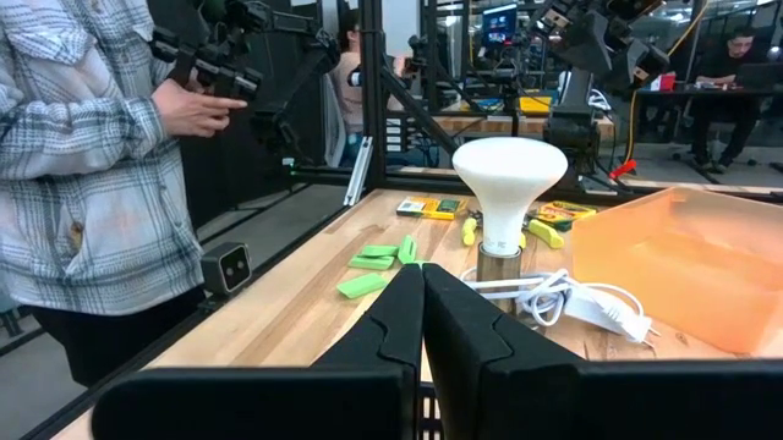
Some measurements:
**Question:** If the green eraser block at [368, 282] were moved slightly leftward in the frame, would it get farther from the white domed lamp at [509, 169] in the image? Answer in JSON.
**Answer:** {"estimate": "yes"}

**Question:** Wedging a spacer between the green eraser block at [368, 282] and the white domed lamp, should it be placed just right or left of the green eraser block at [368, 282] in the image? Answer in JSON.
**Answer:** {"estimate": "right"}

**Question:** Cropping away the lower part of the picture bit by bit, which of the green eraser block at [368, 282] or the white domed lamp is the last to remain? Answer in JSON.
**Answer:** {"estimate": "the white domed lamp"}

**Question:** If a sonar at the camera pinged, whose echo would come back first, the green eraser block at [368, 282] or the white domed lamp? Answer in JSON.
**Answer:** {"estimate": "the white domed lamp"}

